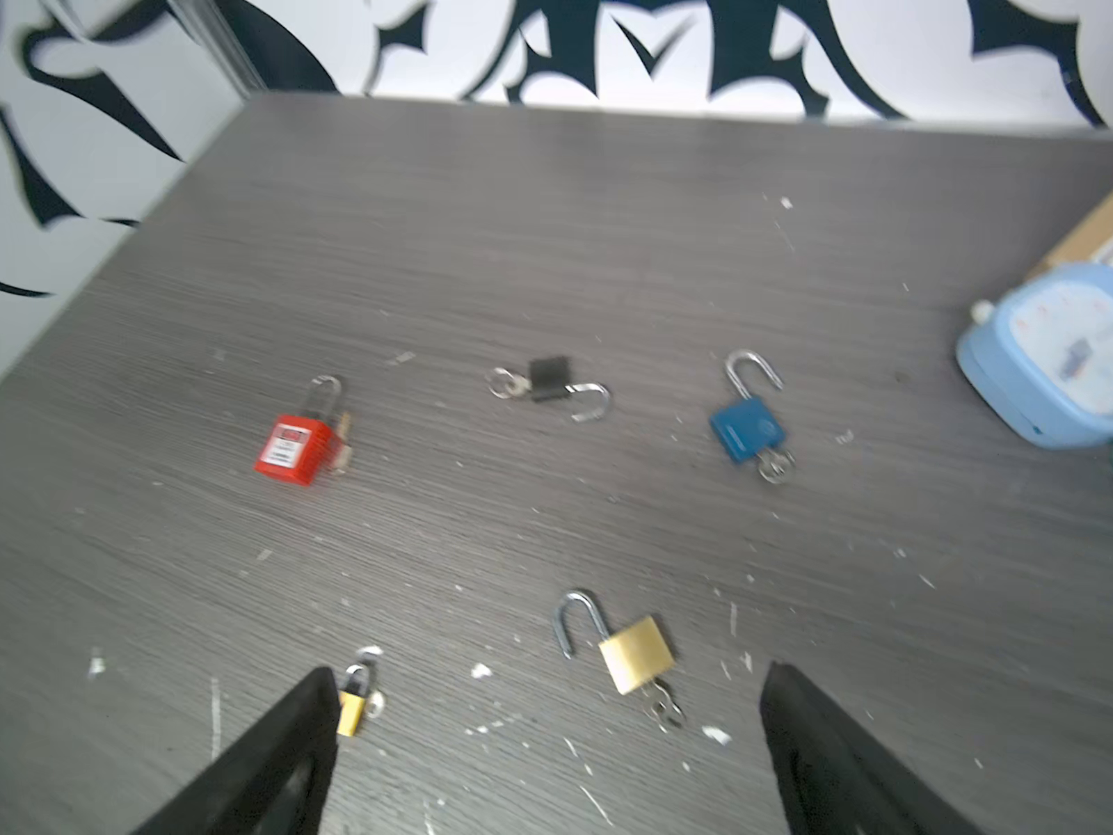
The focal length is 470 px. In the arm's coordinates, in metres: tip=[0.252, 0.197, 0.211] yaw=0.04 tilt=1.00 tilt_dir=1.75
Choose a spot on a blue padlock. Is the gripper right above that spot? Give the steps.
Blue padlock: at (744, 424)
Where the gripper would land: (625, 700)
Error right in the picture ≈ 0.093 m
Error up in the picture ≈ 0.148 m
Picture right, in the arm's axes = (cos(yaw), sin(yaw)) = (cos(0.04), sin(0.04)) = (0.999, 0.040)
Picture up, in the arm's axes = (-sin(yaw), cos(yaw)) = (-0.040, 0.999)
Move = error right × picture right + error up × picture up = 0.093 × (0.999, 0.040) + 0.148 × (-0.040, 0.999) = (0.087, 0.152) m
Goal = tip + move = (0.252, 0.197) + (0.087, 0.152) = (0.339, 0.349) m
Length of the move = √(0.087² + 0.152²) = 0.175 m
Lined up (within 0.02 m)? 0.175 ≥ 0.02, so no
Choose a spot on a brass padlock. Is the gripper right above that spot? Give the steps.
Brass padlock: at (637, 656)
Where the gripper would land: (625, 700)
Error right in the picture ≈ 0.010 m
Error up in the picture ≈ 0.021 m
Picture right, in the arm's axes = (cos(yaw), sin(yaw)) = (cos(0.04), sin(0.04)) = (0.999, 0.040)
Picture up, in the arm's axes = (-sin(yaw), cos(yaw)) = (-0.040, 0.999)
Move = error right × picture right + error up × picture up = 0.010 × (0.999, 0.040) + 0.021 × (-0.040, 0.999) = (0.009, 0.021) m
Goal = tip + move = (0.252, 0.197) + (0.009, 0.021) = (0.261, 0.218) m
Length of the move = √(0.009² + 0.021²) = 0.023 m
Lined up (within 0.02 m)? 0.023 ≥ 0.02, so no
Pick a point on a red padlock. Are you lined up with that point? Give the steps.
Red padlock: at (303, 439)
Where the gripper would land: (625, 700)
Error right in the picture ≈ -0.229 m
Error up in the picture ≈ 0.166 m
Picture right, in the arm's axes = (cos(yaw), sin(yaw)) = (cos(0.04), sin(0.04)) = (0.999, 0.040)
Picture up, in the arm's axes = (-sin(yaw), cos(yaw)) = (-0.040, 0.999)
Move = error right × picture right + error up × picture up = -0.229 × (0.999, 0.040) + 0.166 × (-0.040, 0.999) = (-0.235, 0.157) m
Goal = tip + move = (0.252, 0.197) + (-0.235, 0.157) = (0.017, 0.354) m
Length of the move = √((-0.235)² + 0.157²) = 0.283 m
Lined up (within 0.02 m)? 0.283 ≥ 0.02, so no
